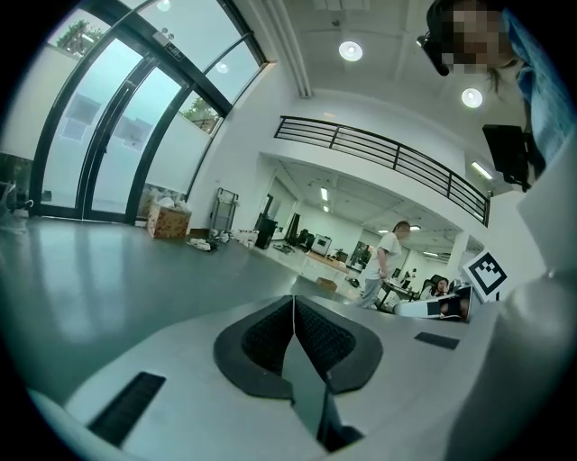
Along the viewing direction, how far away is the spot at (245, 186) in meters? Just the number.
3.36

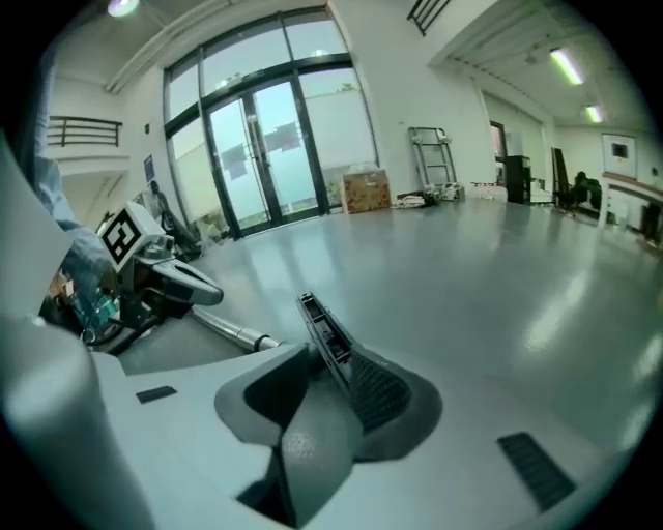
Along the viewing direction, how far away is the spot at (299, 174) in meters? Just the number.
2.16

